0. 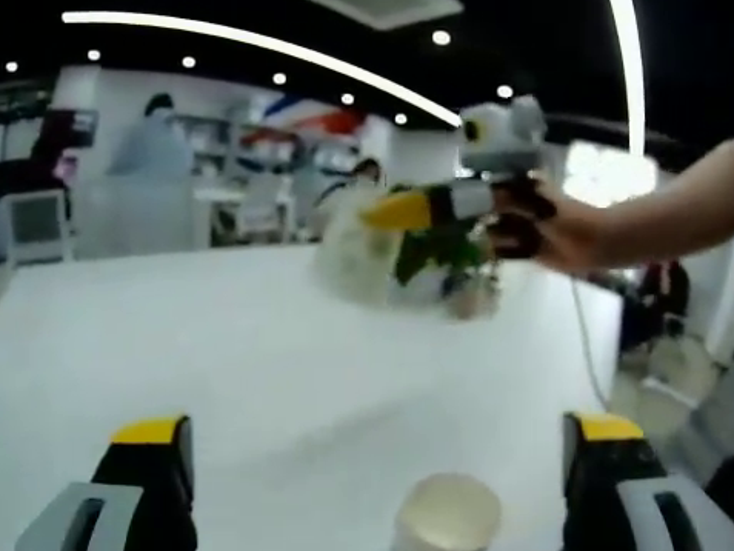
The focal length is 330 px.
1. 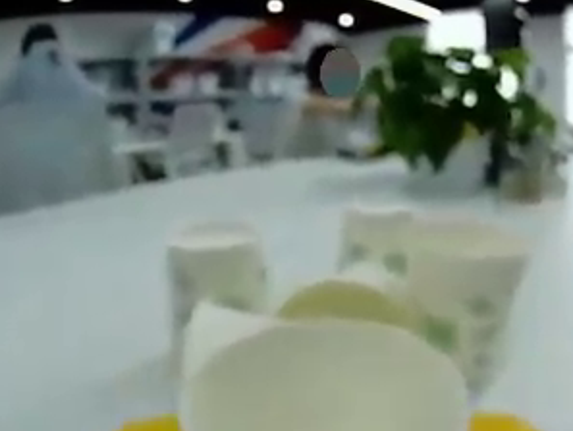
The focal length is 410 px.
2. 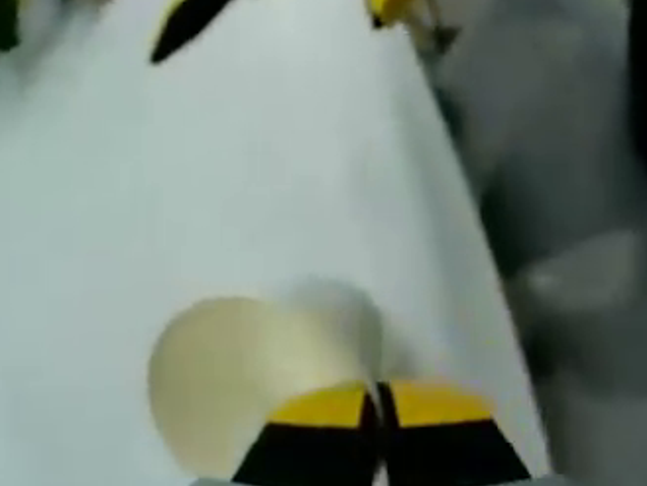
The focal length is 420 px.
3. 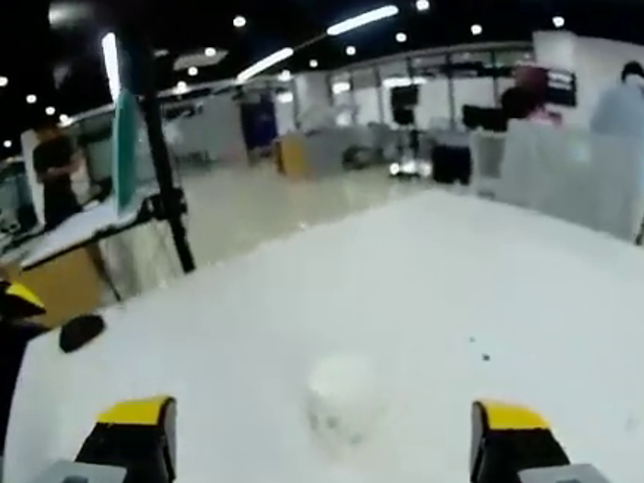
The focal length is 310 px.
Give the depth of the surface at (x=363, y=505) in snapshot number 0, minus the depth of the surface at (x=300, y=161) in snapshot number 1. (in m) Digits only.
-0.99
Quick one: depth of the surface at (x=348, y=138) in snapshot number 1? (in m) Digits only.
1.27
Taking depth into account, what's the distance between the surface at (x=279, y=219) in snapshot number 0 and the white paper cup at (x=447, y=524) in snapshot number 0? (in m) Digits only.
2.98
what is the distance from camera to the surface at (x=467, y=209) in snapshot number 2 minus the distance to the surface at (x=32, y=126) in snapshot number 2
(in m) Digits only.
-0.16
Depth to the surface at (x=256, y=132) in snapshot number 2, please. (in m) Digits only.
0.37
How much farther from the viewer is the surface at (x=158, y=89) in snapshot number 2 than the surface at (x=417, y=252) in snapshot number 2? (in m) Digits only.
0.12
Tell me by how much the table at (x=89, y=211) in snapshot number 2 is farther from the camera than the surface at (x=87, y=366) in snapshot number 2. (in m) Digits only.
0.06
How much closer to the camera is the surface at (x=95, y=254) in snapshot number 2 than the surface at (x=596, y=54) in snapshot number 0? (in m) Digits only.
1.78
